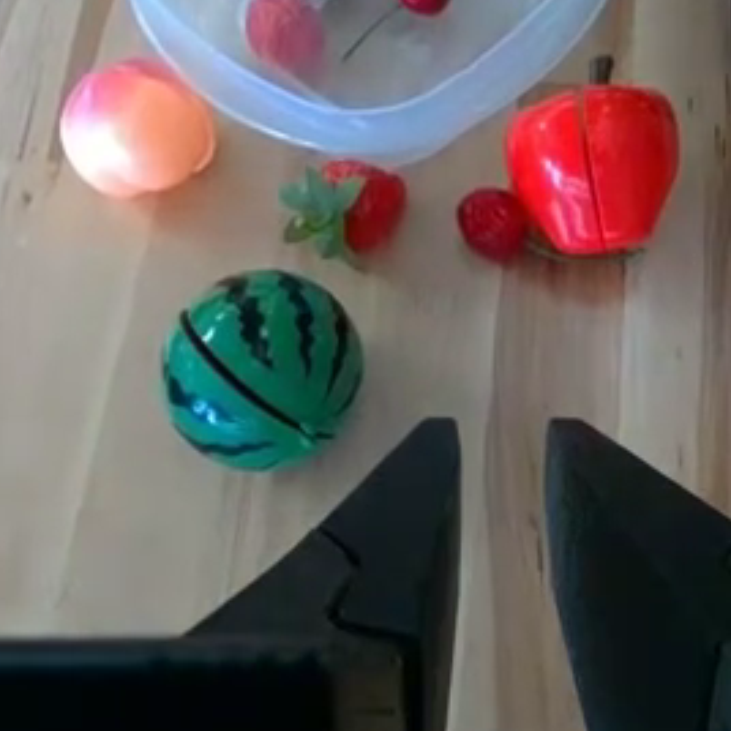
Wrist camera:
| width of the strawberry located at (350, 195) in scene (millimetres) | 38 |
| estimated width of the striped green ball located at (263, 353) (millimetres) | 58 |
| sensor-to-striped green ball located at (263, 353) distance (millimetres) | 251 |
